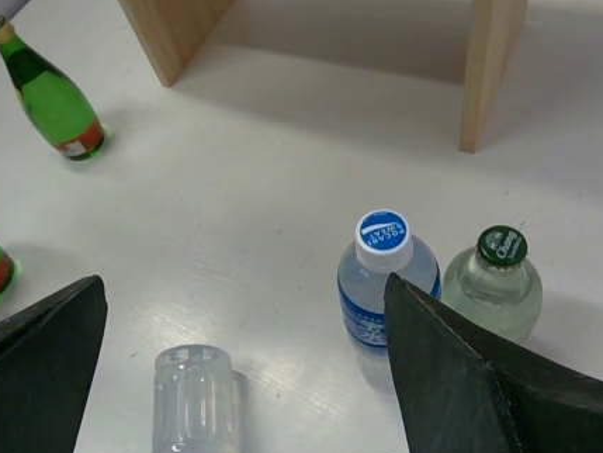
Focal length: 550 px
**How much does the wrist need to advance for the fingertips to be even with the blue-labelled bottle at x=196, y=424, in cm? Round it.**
7

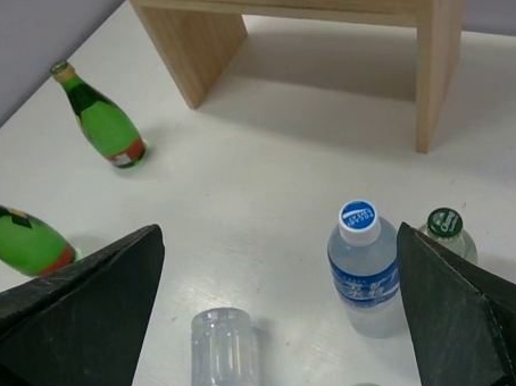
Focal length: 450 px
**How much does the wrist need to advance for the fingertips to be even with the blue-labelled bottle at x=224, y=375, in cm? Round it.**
5

